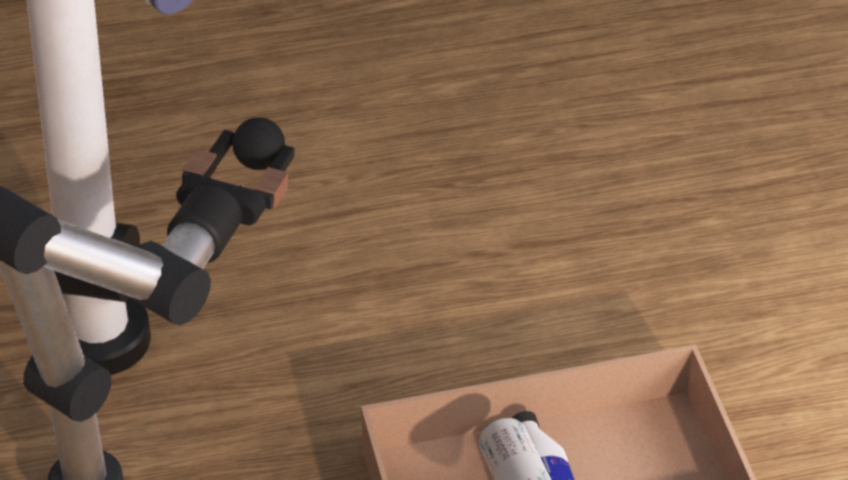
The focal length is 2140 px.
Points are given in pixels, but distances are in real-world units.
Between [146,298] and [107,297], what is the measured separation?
292 mm

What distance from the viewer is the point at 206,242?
213.7cm

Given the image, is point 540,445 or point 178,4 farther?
point 178,4

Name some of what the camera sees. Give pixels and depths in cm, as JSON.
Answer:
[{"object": "ball", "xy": [257, 143], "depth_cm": 226.3}]

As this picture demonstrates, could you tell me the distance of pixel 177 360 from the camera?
2.46m

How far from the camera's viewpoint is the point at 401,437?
235.6cm

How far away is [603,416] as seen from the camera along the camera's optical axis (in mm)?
2395

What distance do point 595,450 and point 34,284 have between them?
2.212 ft

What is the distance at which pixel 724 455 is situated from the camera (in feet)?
7.60

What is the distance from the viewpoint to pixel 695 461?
2.35m

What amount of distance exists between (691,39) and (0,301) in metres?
0.98

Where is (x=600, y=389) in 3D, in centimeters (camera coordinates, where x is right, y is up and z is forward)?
(19.6, -16.6, 238.0)

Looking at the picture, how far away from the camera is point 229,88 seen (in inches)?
110.27

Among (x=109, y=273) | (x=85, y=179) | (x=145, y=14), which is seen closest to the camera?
(x=109, y=273)

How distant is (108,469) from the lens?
2303 mm

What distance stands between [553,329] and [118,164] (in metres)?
0.61

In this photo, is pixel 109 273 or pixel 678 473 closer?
pixel 109 273

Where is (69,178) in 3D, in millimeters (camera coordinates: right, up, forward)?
(-376, 65, 2273)
